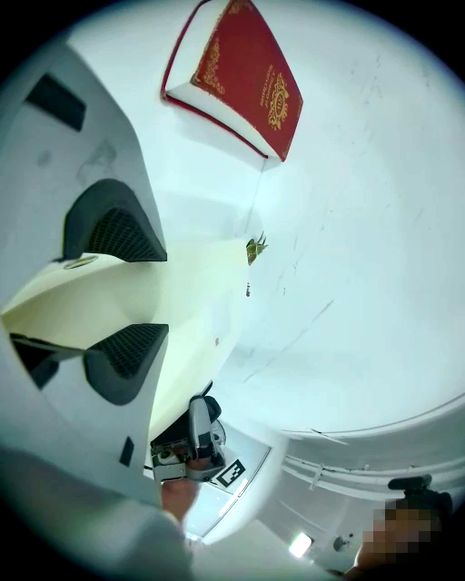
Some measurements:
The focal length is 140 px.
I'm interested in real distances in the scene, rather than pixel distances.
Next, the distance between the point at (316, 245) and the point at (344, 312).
Approximately 21.0cm.
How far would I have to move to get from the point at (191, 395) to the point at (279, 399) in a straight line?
Approximately 101.3cm.
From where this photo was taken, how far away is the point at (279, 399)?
Approximately 82.9cm.
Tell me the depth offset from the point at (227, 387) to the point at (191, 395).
Approximately -111.6cm.
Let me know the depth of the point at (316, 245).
Approximately 28.9cm.
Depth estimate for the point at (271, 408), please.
Approximately 101.9cm.
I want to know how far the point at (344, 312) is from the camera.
Approximately 32.6cm.
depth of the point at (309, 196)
Approximately 24.1cm.
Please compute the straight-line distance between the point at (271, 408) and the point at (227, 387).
Approximately 49.2cm.
